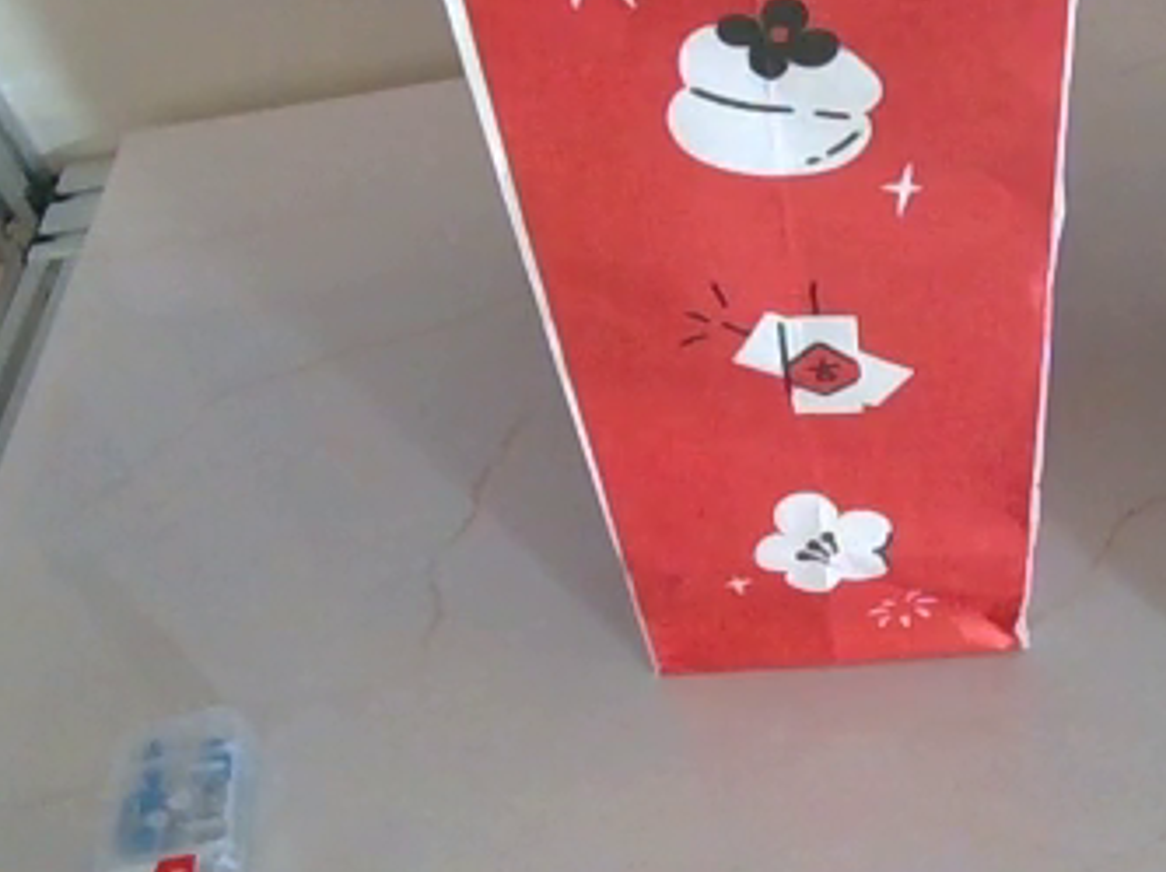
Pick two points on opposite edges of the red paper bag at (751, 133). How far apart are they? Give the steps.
True size ≈ 10.9 cm
Edge pixels: (488, 133), (1059, 133)
Apparent size = 1059 − 488 = 571 px
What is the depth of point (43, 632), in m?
0.465
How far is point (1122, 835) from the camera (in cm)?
36.1
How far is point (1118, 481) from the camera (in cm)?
43.2
